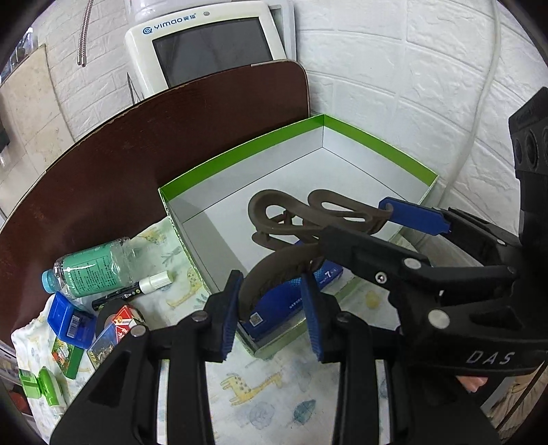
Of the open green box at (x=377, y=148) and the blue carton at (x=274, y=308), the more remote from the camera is the open green box.
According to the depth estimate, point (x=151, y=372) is 4.9 cm from the camera.
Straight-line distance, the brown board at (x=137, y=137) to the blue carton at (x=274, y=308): 22.1 cm.
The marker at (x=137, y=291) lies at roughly 19.5 cm from the camera.
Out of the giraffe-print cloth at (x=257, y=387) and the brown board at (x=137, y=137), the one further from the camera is the brown board.
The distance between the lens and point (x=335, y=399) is 12.7 cm.
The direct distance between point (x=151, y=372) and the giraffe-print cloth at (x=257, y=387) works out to 13.3 cm.
